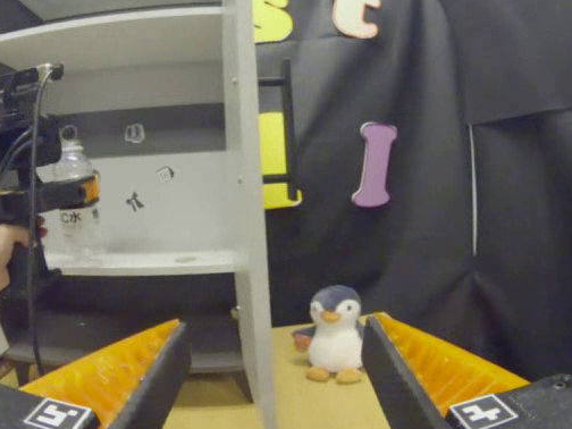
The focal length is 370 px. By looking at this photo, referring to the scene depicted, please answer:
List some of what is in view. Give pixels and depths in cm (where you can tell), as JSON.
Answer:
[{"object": "small penguin plush", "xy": [335, 333], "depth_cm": 74.1}, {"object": "bottle", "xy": [78, 232]}]

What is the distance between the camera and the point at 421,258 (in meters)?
1.150

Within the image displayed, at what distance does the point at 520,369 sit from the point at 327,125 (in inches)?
44.11

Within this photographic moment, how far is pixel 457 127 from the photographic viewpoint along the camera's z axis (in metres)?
1.080

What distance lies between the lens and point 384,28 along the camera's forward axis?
3.350ft

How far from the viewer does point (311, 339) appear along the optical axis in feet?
2.625

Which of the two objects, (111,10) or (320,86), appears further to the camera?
(320,86)

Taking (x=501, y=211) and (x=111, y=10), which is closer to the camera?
(x=111, y=10)

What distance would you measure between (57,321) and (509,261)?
1.280 m

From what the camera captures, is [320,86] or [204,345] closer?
[204,345]

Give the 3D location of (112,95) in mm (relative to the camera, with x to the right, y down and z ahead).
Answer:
(-402, -307, 734)

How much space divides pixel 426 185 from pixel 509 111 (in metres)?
0.380

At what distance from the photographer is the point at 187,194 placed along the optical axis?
80.5 centimetres

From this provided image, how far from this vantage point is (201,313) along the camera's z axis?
83.4 cm

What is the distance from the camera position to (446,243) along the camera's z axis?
1.145 meters

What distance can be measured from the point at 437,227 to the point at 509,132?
42.1 centimetres

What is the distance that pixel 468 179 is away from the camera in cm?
111.7

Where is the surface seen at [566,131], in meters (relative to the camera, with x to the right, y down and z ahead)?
(0.755, -0.226, 0.732)
